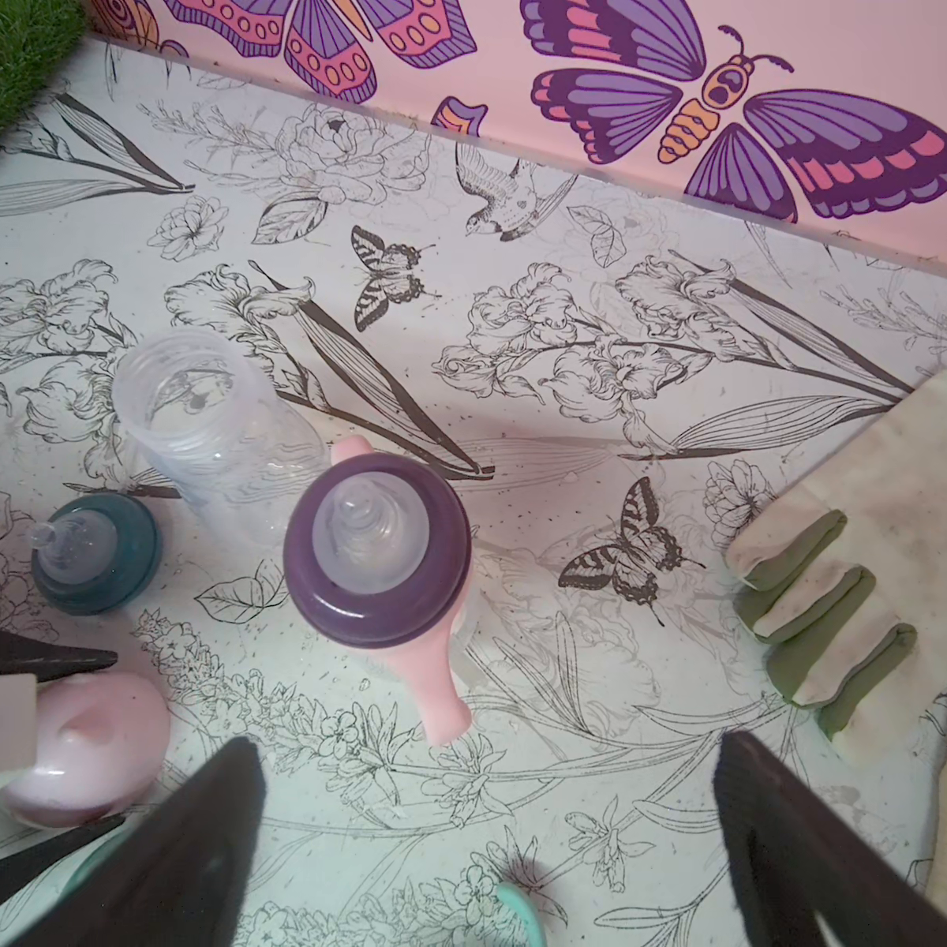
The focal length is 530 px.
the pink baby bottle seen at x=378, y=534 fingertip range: 9.7 cm
